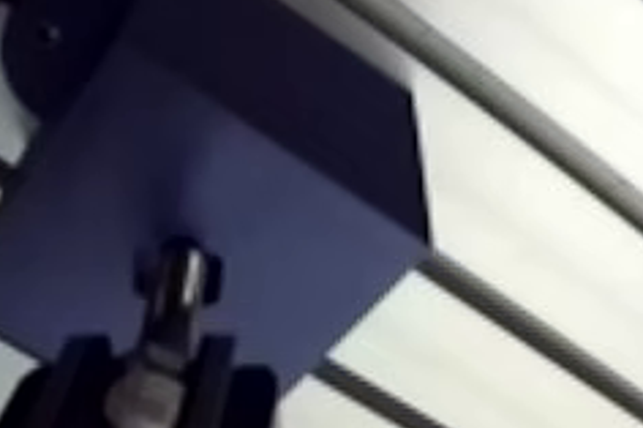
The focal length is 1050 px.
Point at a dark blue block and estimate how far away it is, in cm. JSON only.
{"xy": [232, 137], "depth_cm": 19.4}
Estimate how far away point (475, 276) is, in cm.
30.4
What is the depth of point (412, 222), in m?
0.21
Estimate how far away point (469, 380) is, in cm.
32.1
